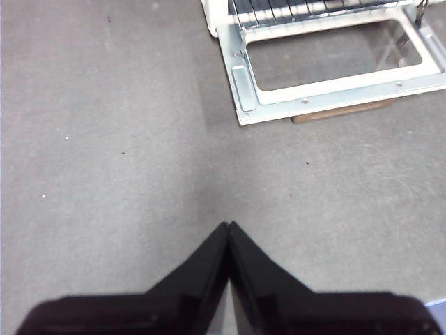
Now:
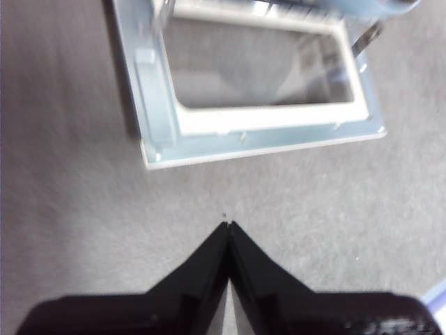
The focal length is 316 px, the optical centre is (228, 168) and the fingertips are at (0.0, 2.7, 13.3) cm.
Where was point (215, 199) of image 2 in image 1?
[299, 152]
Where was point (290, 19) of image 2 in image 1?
[347, 18]
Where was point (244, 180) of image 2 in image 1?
[323, 139]
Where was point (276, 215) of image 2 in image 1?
[356, 163]
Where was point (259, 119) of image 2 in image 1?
[322, 88]
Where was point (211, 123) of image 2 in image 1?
[283, 96]
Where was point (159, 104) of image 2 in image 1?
[247, 91]
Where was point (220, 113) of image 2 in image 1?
[289, 89]
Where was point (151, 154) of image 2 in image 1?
[242, 117]
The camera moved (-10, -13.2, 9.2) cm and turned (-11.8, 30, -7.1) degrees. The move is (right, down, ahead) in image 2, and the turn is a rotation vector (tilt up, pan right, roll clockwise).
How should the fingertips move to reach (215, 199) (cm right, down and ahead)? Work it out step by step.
Same point in image 1: (299, 152)
Lens distortion: small
Corrected for the turn = (299, 152) rotated by (11.8, -30, 7.1) degrees = (135, 81)
Parallax in y = 81 - 199 = -118 px
Pixels from centre = 81 - 168 = -87 px
Depth = (focal length × move down - pixels from centre × move ahead) / parallax = (316 × (-13.2) - (-87) × 9.2) / (-118) = (-4171.2 - (-800.4)) / (-118) = -3370.8 / (-118) = 28.6 cm
Right of the camera = (x - centre x) × depth / focal length = (215 - 228) × 28.6 / 316 = -1.2 cm
Down from the camera = (y - centre y) × depth / focal length = (199 - 168) × 28.6 / 316 = 2.8 cm
From the fingertips = (right, down, depth) - fingertips = (-1.2, 2.8, 28.6) - (0.0, 2.7, 13.3) = (-1.2, 0.1, 15.3) cm
Between the fingers? no
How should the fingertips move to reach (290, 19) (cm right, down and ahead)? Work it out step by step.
Same point in image 1: (347, 18)
Lens distortion: small
Corrected for the turn = (347, 18) rotated by (11.8, -30, 7.1) degrees = (202, -50)
Parallax in x = 202 - 290 = -88 px
Pixels from centre = 202 - 228 = -26 px
Depth = (focal length × move right - pixels from centre × move ahead) / parallax = (316 × (-10) - (-26) × 9.2) / (-88) = (-3160 - (-239.2)) / (-88) = -2920.8 / (-88) = 33.2 cm
Right of the camera ≈ 6.5 cm
Down from the camera ≈ -15.5 cm
From the fingertips = (right, down, depth) - fingertips = (6.5, -15.5, 33.2) - (0.0, 2.7, 13.3) = (6.5, -18.2, 19.9) cm
Between the fingers? no
